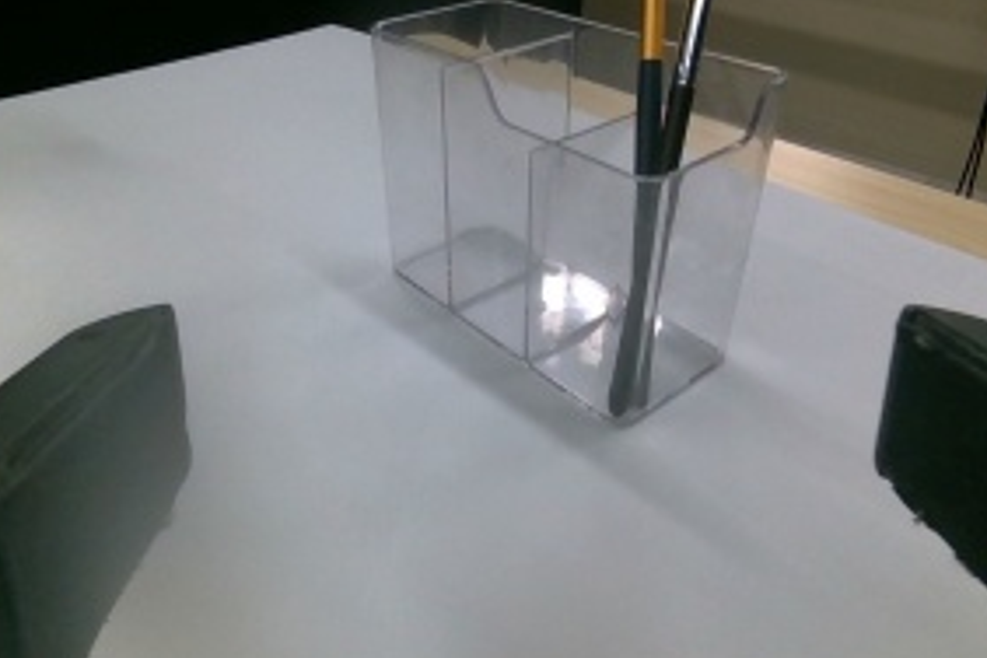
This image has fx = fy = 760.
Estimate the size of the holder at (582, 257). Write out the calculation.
Physical size: about 13.0 cm
Opposite edges: (385, 166), (745, 256)
Size in pixels = sqrt((745 - 385)^2 + (256 - 166)^2) = 371 px
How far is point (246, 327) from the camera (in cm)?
28.5
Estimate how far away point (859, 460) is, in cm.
22.0
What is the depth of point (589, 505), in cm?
20.9
